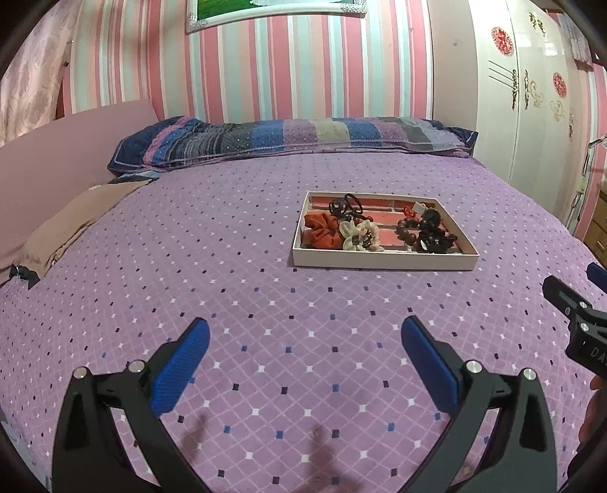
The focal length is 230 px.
Q1. Tell me the distance from the viewpoint to the spot at pixel (240,320).
(a) 289 millimeters (b) 529 millimeters
A1. a

Q2. Tell me the distance from the viewpoint to the spot at pixel (264,148).
(a) 687 millimeters (b) 1060 millimeters (c) 446 millimeters
A2. b

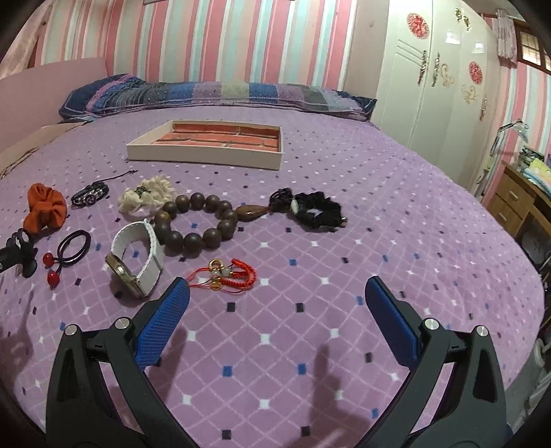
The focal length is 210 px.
Q3. Tell me the distance from the viewpoint to the spot at pixel (195,94).
(a) 1009 millimeters (b) 510 millimeters (c) 258 millimeters
A3. a

Q4. Tell me the distance from the viewpoint to the spot at pixel (453,277).
(a) 194 millimeters (b) 133 millimeters
A4. a

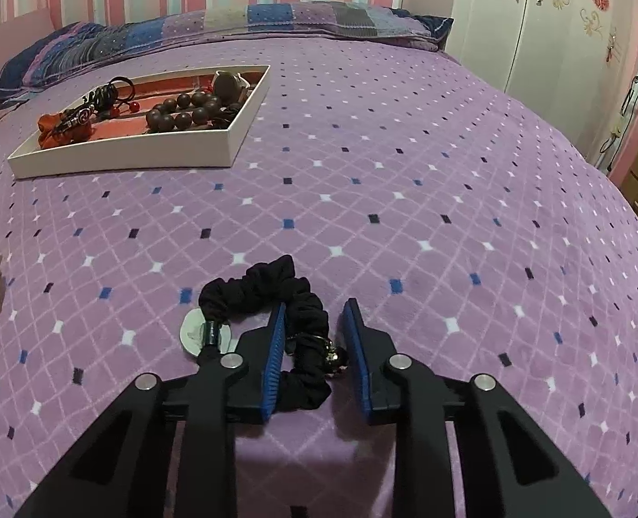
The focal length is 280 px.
Q5. Tell me the distance from the viewpoint to the spot at pixel (453,139).
(a) 564 millimeters (b) 281 millimeters
A5. b

Q6. Tell me the distance from the viewpoint to the spot at pixel (217,265).
(a) 73 millimeters (b) 35 millimeters (c) 149 millimeters
A6. c

